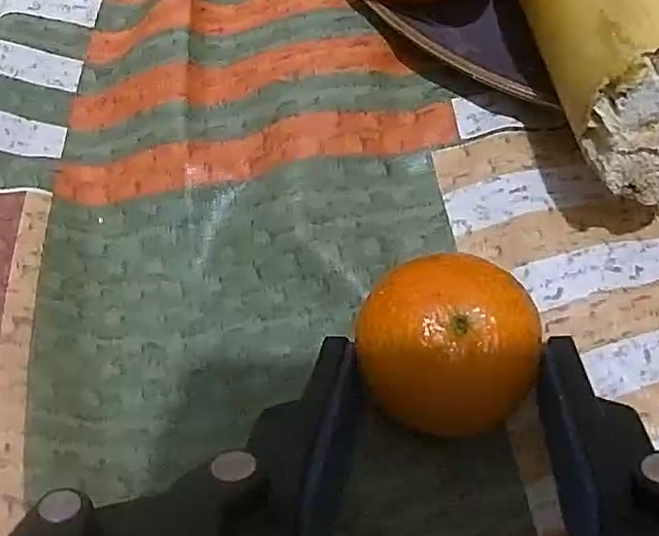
What's the camera depth reading for pixel column 65, row 511?
around 0.075m
Looking from the camera, how much further away is pixel column 262, row 114 than pixel column 503, row 411?
around 0.050m
From this vantage point, how far off is pixel column 282, row 94?
around 0.158m
What's the range from the camera to pixel column 572, row 233?
around 0.138m
What's farther from the viewpoint: pixel column 377, row 209 or pixel column 607, row 521?
pixel column 377, row 209
Judging from the image, how far is pixel column 572, row 233 from pixel column 607, row 521?
around 0.085m
